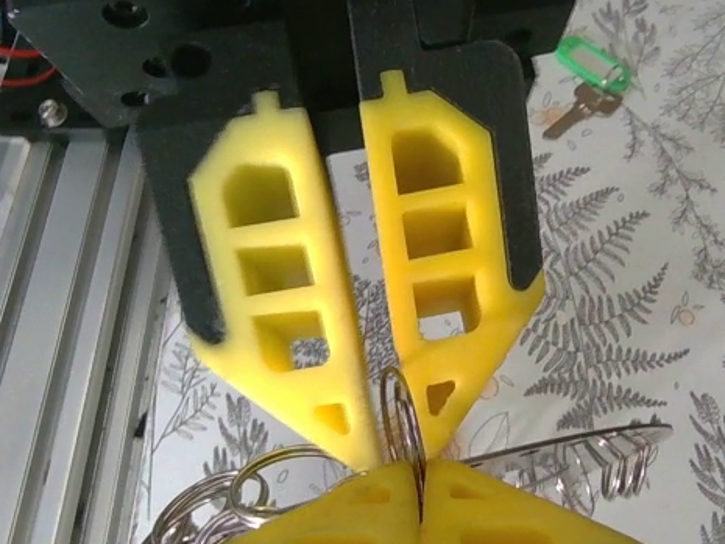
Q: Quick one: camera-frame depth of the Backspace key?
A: I can't see the Backspace key here.
